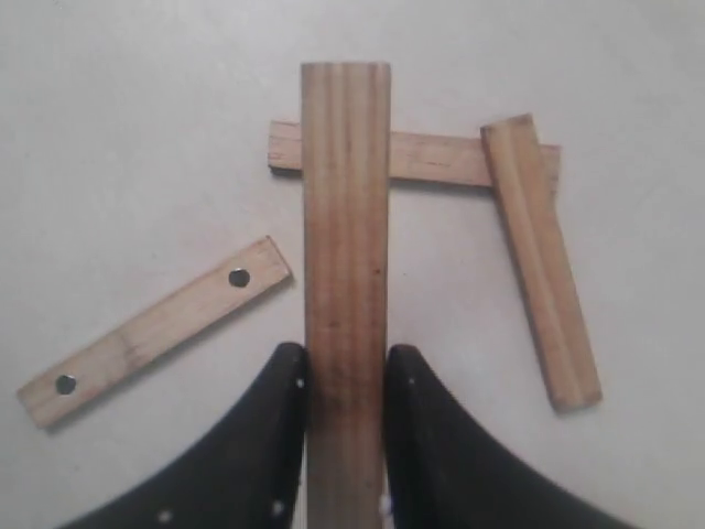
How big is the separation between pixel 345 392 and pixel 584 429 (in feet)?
0.474

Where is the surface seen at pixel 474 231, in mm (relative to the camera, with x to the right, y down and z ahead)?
(47, -4, 208)

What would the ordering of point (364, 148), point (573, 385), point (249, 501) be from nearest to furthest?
1. point (249, 501)
2. point (364, 148)
3. point (573, 385)

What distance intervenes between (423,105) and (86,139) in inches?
5.13

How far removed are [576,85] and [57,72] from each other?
7.87 inches

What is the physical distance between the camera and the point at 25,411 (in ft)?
0.681

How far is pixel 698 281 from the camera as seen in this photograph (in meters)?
0.207

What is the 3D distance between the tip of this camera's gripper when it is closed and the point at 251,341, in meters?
0.095

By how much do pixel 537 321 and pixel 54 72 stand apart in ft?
0.676

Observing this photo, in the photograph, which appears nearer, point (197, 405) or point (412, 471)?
point (412, 471)

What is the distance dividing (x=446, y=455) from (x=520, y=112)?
16.6 centimetres

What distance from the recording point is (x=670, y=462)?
20.5 cm

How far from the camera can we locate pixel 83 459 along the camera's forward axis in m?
0.207

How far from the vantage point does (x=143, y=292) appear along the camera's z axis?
20.8 cm

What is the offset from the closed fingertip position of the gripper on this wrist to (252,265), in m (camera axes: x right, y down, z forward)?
(-0.037, -0.023, 0.085)

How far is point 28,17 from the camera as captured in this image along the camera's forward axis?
0.696 feet

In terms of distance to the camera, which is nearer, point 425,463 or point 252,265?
point 425,463

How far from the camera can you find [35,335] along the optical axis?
0.208m

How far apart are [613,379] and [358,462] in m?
0.150

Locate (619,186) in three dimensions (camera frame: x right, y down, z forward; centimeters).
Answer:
(10.2, -2.1, 20.9)

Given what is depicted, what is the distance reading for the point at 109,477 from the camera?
0.207 meters

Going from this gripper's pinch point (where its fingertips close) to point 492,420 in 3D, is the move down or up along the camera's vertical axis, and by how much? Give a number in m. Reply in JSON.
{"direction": "down", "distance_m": 0.035}

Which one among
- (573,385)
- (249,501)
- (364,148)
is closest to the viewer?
(249,501)

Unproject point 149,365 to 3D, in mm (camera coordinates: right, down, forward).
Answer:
(-77, 47, 208)

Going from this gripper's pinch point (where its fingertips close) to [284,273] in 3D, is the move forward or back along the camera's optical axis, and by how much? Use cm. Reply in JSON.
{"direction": "forward", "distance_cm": 8.4}

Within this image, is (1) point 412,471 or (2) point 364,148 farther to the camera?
(2) point 364,148

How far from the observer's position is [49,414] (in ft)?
0.675
